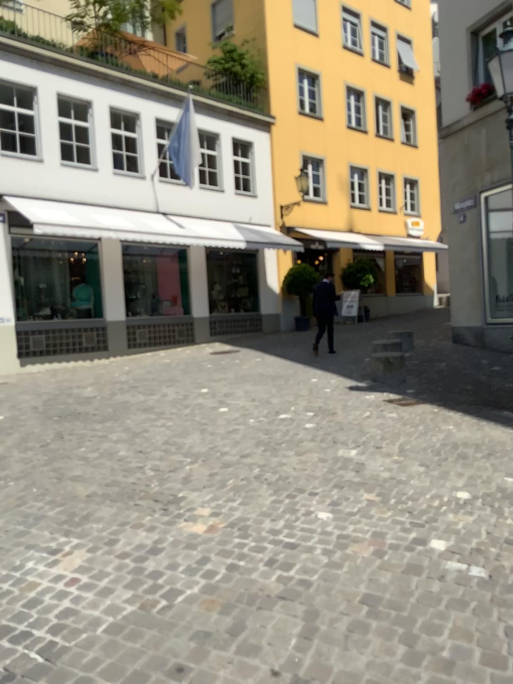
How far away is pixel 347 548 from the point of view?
121 inches

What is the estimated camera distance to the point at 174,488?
13.5ft

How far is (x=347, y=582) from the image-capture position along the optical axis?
274cm

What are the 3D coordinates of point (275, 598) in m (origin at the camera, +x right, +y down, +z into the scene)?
(0.08, 1.21, 2.63)

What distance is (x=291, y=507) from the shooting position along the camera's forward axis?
3.65 metres

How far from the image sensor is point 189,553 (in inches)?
123

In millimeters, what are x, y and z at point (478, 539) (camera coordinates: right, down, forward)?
(1220, 1104, 3100)

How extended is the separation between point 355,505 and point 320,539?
0.53 metres

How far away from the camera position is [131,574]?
9.57ft

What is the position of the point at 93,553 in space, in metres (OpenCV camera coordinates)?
(-0.93, 1.20, 3.16)

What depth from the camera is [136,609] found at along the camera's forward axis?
8.56ft

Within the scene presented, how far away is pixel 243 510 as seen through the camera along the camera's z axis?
3.67 meters

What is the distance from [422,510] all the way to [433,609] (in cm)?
104

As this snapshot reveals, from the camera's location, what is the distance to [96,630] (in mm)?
2473
